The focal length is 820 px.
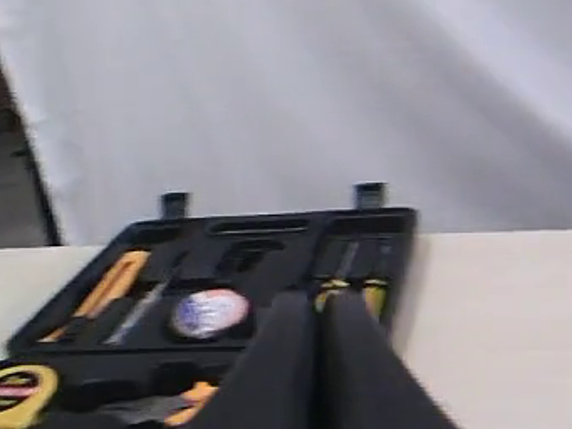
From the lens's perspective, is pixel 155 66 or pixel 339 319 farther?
pixel 155 66

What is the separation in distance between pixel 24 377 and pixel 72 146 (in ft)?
2.260

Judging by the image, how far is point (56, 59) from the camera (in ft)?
3.736

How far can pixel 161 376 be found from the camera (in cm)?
53.7

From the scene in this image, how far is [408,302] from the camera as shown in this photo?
24.78 inches

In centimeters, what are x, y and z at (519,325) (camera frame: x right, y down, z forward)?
(16.0, 7.6, 57.5)

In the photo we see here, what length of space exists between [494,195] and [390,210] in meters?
0.343

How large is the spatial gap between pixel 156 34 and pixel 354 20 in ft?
0.870

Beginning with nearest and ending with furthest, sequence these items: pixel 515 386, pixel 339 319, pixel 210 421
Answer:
pixel 210 421
pixel 339 319
pixel 515 386

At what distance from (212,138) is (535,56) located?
16.85 inches

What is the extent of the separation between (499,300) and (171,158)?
0.632m

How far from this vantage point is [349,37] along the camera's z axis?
0.991 meters

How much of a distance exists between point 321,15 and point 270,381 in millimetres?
937

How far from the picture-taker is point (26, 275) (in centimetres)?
76.7

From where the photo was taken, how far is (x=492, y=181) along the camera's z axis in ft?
3.356

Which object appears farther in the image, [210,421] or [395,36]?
[395,36]

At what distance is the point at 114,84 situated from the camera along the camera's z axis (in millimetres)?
1120

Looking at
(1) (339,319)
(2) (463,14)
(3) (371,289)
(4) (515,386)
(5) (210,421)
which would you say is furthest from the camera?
(2) (463,14)

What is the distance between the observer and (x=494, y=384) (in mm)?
519

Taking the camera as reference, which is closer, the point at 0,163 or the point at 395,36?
the point at 395,36

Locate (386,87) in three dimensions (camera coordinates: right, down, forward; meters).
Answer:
(0.124, -0.156, 1.005)

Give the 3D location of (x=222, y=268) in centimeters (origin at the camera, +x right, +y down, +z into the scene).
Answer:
(-5.2, 4.4, 67.9)

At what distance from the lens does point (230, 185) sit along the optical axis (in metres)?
1.131
